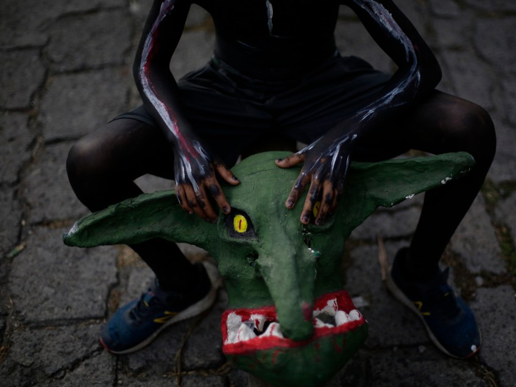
Of the gray paving stone at pixel (61, 278) and the green mask, the one sitting further away is the gray paving stone.
The depth of the spot at (369, 16) is 111 cm.
The camera is separated from the black athletic shorts at pixel (275, 103) by 118 cm.
In this photo, of the spot at (435, 211) and the spot at (358, 286), the more distant one is the spot at (358, 286).
Relative to the camera, the blue sneaker at pixel (153, 316) sits at a depth of 129 cm.
